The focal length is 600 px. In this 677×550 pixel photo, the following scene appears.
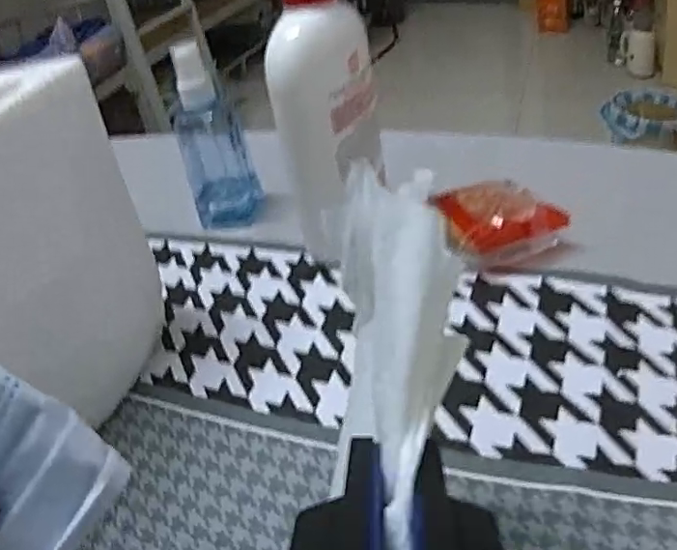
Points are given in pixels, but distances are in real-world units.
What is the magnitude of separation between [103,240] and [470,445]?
0.620ft

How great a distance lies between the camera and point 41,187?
22.3 centimetres

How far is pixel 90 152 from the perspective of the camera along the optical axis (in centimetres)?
24.3

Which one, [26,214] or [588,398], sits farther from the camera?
[588,398]

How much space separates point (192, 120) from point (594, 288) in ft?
0.85

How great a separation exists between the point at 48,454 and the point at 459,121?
2.20 meters

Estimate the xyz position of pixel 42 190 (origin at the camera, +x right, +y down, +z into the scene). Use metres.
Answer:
(-0.124, -0.036, 0.224)

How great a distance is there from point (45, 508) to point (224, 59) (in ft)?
10.05

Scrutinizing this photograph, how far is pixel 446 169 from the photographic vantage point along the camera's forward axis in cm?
41.3

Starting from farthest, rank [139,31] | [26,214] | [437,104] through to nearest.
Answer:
[437,104], [139,31], [26,214]

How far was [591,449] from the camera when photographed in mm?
222

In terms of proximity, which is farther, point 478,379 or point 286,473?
point 478,379

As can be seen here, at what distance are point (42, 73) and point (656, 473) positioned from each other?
0.31m

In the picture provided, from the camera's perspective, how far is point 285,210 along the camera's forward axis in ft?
1.34

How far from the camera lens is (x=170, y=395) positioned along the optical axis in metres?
0.29

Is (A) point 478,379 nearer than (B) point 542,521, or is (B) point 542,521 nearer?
(B) point 542,521

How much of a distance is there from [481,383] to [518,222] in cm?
9.7

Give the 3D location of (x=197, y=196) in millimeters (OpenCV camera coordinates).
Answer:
(-96, -53, 394)

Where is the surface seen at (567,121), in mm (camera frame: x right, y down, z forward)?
(847, -586, 2055)

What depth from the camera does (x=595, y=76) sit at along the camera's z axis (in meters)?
2.37

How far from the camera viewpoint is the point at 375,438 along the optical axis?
0.11 metres

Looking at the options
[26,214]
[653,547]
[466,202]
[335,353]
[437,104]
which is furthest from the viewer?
[437,104]

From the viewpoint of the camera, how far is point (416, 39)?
121.11 inches
